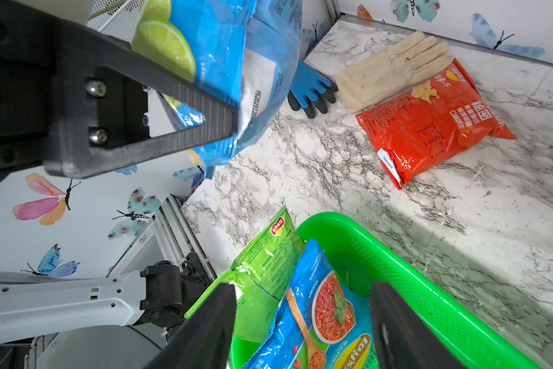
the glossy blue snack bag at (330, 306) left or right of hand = right
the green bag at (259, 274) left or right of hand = left
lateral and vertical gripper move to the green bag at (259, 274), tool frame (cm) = 4.6 left and 14.0 down
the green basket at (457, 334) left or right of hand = right
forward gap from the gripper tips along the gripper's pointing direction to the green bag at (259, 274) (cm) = 12.8
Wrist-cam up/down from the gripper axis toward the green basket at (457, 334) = down
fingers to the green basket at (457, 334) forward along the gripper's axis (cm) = 11.4
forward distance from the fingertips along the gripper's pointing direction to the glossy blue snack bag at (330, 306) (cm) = 9.2
